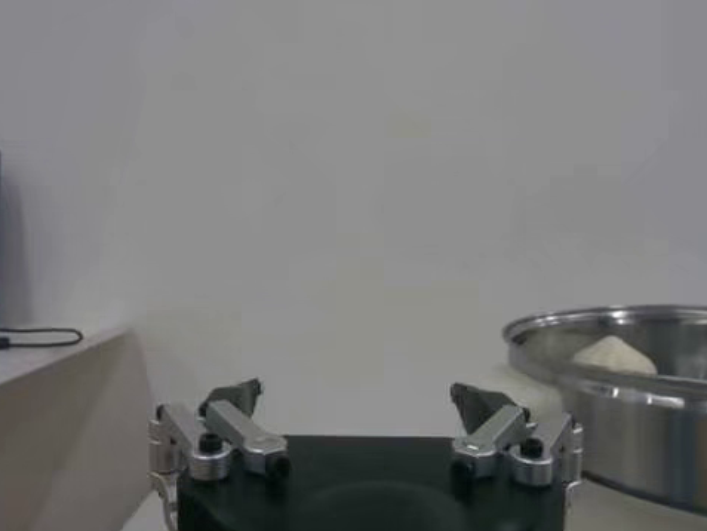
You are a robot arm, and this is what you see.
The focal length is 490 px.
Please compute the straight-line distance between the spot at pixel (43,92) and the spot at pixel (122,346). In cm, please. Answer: 38.7 centimeters
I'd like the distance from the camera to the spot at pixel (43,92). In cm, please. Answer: 69.4 centimeters
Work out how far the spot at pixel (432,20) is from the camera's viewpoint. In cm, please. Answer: 66.1 centimeters
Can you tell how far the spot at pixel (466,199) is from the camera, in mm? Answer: 671 millimeters
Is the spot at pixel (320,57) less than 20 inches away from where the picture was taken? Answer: no
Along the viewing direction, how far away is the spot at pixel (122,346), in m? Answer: 0.707 meters
